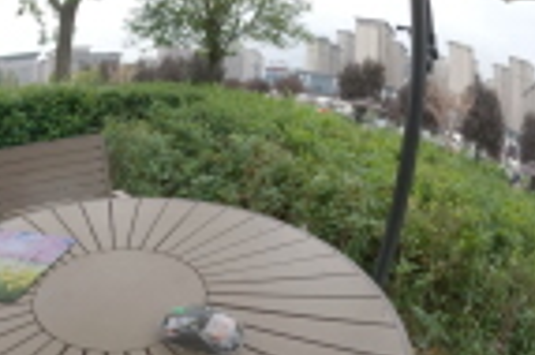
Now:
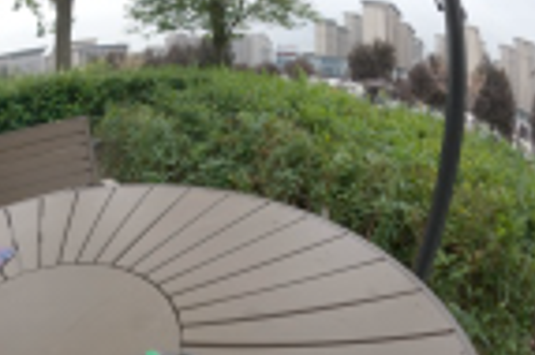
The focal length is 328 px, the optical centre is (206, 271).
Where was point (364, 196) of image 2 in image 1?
[339, 212]
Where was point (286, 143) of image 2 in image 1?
[271, 164]
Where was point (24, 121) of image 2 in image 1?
[25, 129]
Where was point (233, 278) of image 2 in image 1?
[235, 261]
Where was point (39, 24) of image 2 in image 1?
[41, 31]
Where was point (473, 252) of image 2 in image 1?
[436, 263]
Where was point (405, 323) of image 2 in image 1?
[345, 290]
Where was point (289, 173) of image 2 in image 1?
[274, 191]
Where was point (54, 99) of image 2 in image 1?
[54, 109]
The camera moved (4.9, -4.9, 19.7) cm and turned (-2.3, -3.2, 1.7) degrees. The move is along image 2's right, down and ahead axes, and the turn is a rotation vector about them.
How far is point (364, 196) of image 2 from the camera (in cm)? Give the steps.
In image 1: (339, 212)
Lens distortion: too large to triangulate
Depth by eye ≈ 143.6 cm
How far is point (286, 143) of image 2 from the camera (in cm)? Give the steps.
In image 1: (271, 164)
Lens distortion: too large to triangulate
Depth by eye ≈ 181.5 cm
